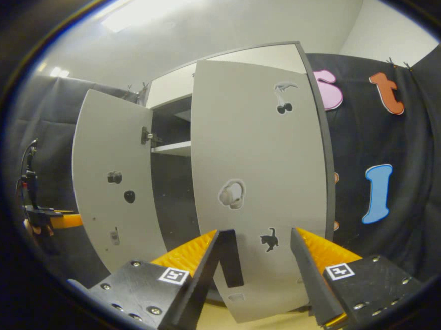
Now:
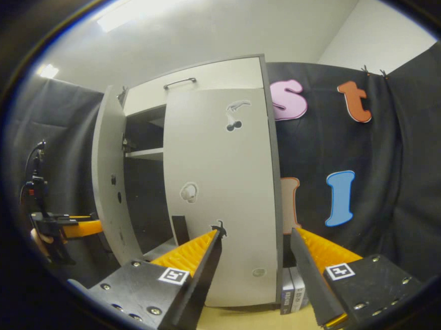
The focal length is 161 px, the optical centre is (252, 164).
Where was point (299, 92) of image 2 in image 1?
[332, 83]
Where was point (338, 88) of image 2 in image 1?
[370, 79]
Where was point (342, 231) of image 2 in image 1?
[377, 228]
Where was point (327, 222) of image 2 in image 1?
[364, 219]
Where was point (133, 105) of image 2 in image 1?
[157, 97]
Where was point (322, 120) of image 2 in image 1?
[358, 111]
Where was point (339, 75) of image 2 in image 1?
[368, 66]
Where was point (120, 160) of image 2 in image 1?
[145, 156]
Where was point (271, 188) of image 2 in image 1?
[323, 180]
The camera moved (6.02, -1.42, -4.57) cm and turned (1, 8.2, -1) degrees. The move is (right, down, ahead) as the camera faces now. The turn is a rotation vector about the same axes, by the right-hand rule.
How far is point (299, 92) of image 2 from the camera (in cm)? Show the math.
In image 1: (332, 83)
Lens distortion: too large to triangulate
Estimated depth: about 68.9 cm
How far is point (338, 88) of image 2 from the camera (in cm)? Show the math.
In image 1: (370, 79)
Lens distortion: too large to triangulate
Estimated depth: about 67.9 cm
